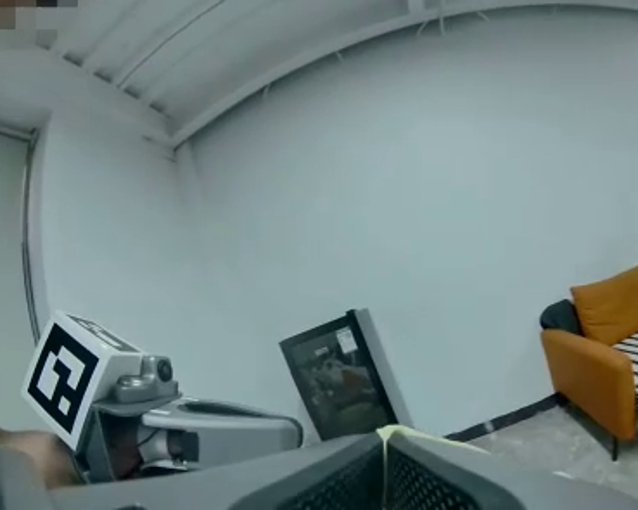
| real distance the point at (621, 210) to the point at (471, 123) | 1.13 m. |
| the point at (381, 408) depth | 0.98 m. |
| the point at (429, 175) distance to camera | 1.44 m. |
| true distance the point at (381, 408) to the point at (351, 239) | 0.96 m. |
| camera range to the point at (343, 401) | 1.04 m. |
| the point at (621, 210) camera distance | 0.97 m. |
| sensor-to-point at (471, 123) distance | 1.39 m. |
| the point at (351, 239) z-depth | 1.56 m. |
